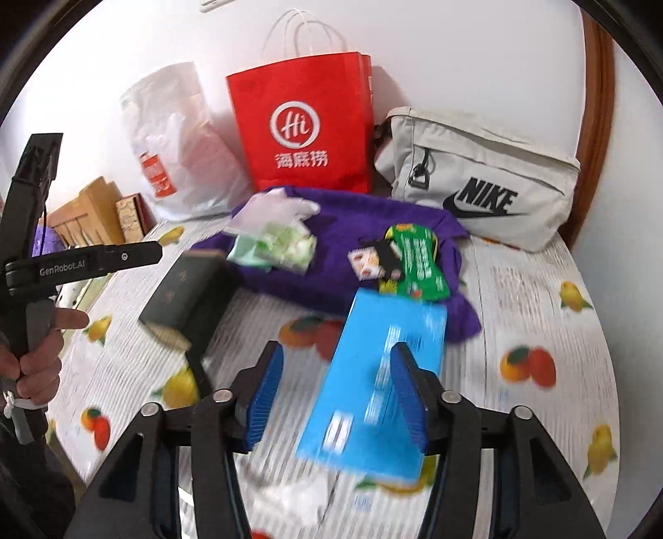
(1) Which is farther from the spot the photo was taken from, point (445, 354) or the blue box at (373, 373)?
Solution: point (445, 354)
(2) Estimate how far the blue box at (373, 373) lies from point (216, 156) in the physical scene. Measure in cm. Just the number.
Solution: 45.8
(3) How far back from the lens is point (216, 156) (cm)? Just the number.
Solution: 40.4
